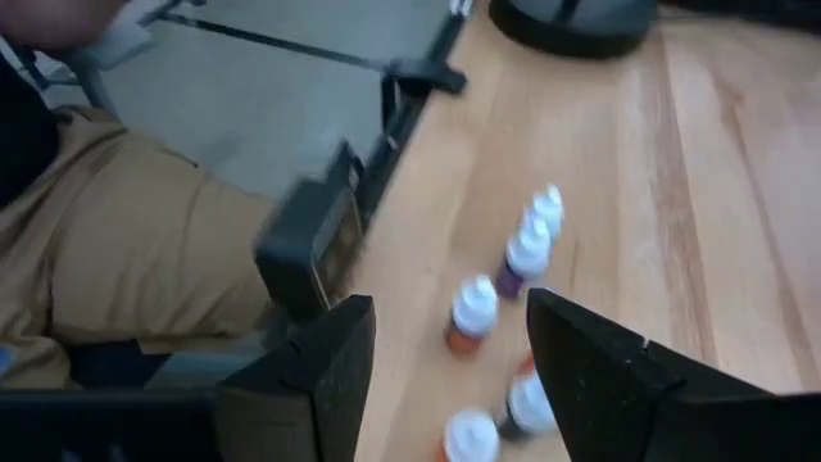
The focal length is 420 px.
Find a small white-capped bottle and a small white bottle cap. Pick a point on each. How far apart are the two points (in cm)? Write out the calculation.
Small white-capped bottle: at (522, 268), depth ≈ 19.0 cm
Small white bottle cap: at (471, 435), depth ≈ 13.2 cm
Difference in the image plane ≈ 5.7 cm
Depth difference = 19.0 − 13.2 = 5.8 cm
Total distance = √(difference in the image plane² + depth difference²) = √(5.7² + 5.8²) = 8.1 cm
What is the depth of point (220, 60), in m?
1.611
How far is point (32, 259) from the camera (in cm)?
37.8
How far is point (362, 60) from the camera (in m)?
1.671
